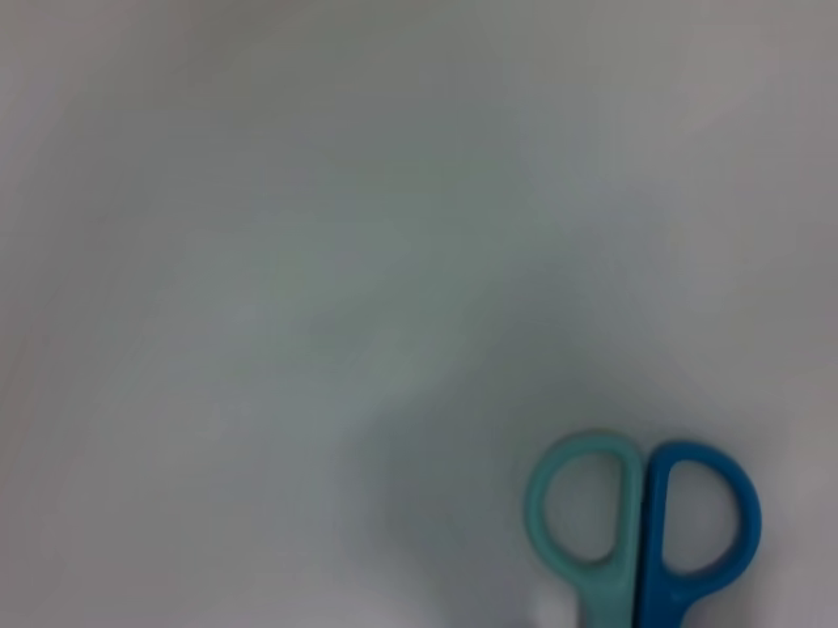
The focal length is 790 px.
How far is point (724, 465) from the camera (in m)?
0.18
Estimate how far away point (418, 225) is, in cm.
19.1
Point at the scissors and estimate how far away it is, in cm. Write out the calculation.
Pixel: (626, 589)
Opposite edges: (527, 529), (760, 529)
Size in the image = 760 − 527 = 233 px
Real size ≈ 5.2 cm
Distance = focal length × real size / size in the image = 790 × 5.2 / 233 = 17.6 cm
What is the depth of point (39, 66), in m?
0.20
